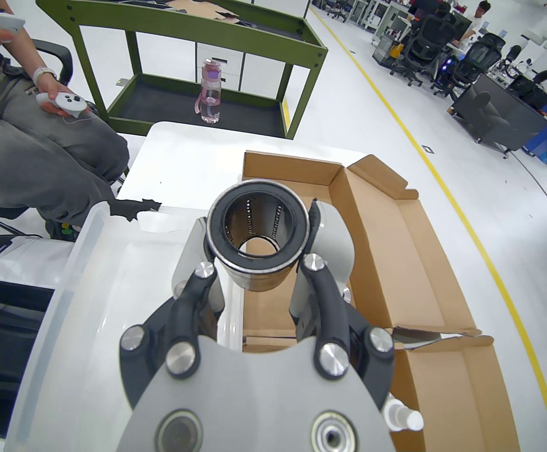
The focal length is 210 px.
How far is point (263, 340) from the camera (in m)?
0.23
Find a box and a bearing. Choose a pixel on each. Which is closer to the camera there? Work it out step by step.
Box: pixel (384, 257), depth ≈ 34.3 cm
Bearing: pixel (259, 274), depth ≈ 9.8 cm
Comparison: 9.8 < 34.3
Answer: bearing
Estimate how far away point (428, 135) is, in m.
2.19
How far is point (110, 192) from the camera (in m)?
0.56
